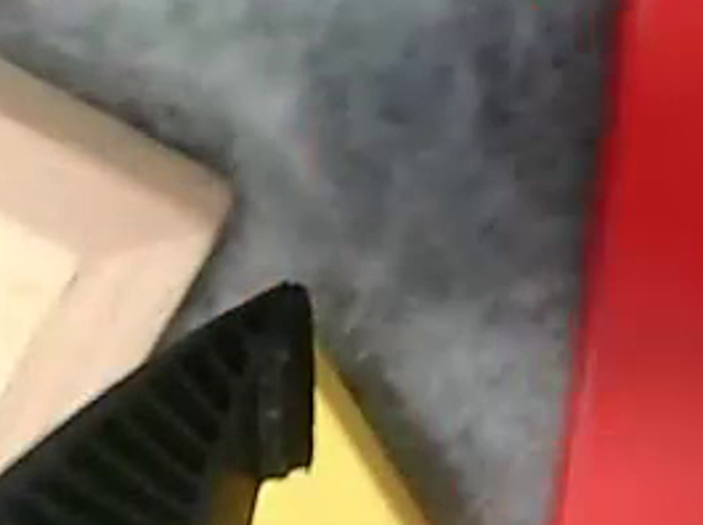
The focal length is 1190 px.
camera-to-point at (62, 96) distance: 11.3 cm.
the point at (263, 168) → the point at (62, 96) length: 2.0 cm.
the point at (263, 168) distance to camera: 11.8 cm.
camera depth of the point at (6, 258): 12.2 cm.
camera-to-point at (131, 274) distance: 11.4 cm.
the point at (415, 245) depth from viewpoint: 12.2 cm.
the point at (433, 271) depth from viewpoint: 12.3 cm.
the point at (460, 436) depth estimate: 13.4 cm.
